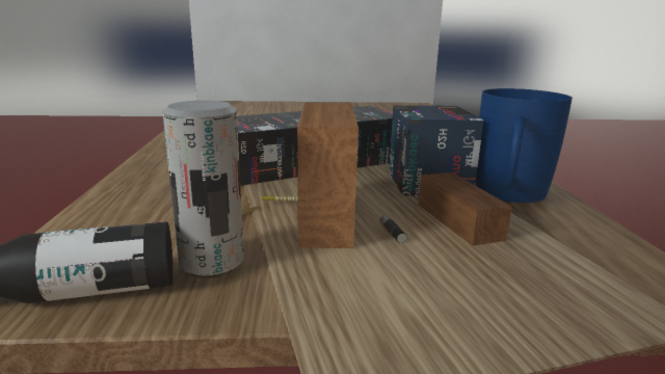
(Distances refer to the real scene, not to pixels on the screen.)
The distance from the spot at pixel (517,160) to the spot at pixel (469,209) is 9.4 cm.
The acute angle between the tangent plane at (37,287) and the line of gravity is 7 degrees.
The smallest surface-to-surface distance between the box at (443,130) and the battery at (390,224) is 8.3 cm.
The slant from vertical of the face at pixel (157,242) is 48 degrees.
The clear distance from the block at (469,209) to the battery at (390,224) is 5.3 cm.
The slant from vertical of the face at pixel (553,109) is 0 degrees.
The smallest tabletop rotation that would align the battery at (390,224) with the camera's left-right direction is 75 degrees.
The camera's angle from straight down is 70 degrees.
